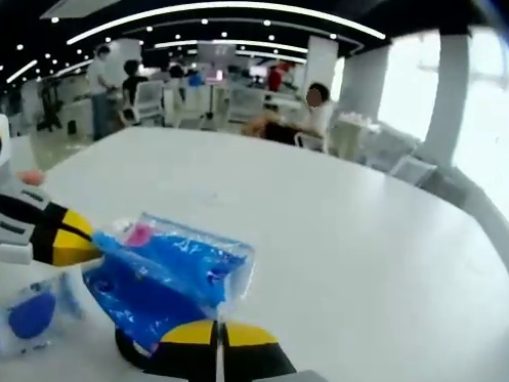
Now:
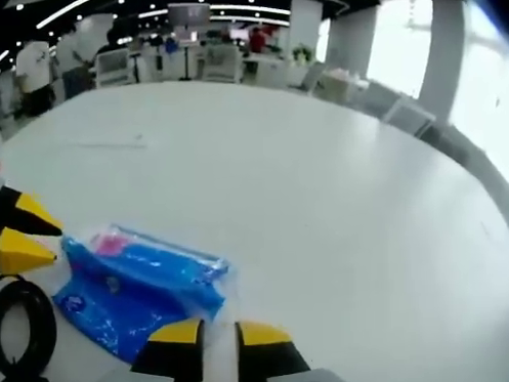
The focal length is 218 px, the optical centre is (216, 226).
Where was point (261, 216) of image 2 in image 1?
[307, 263]
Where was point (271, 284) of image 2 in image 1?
[315, 300]
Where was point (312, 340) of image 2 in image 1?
[337, 328]
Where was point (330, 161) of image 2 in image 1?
[345, 223]
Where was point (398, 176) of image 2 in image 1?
[394, 231]
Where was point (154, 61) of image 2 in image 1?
[178, 93]
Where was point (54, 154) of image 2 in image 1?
[135, 195]
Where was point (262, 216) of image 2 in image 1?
[307, 263]
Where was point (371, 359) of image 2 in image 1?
[367, 340]
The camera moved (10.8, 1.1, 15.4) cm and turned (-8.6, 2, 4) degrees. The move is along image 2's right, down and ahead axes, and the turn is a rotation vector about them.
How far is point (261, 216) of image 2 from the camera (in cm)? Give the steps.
In image 1: (307, 263)
Lens distortion: too large to triangulate
Depth ≈ 23.0 cm
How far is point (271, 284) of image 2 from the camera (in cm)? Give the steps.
In image 1: (315, 300)
Lens distortion: too large to triangulate
Depth ≈ 17.6 cm
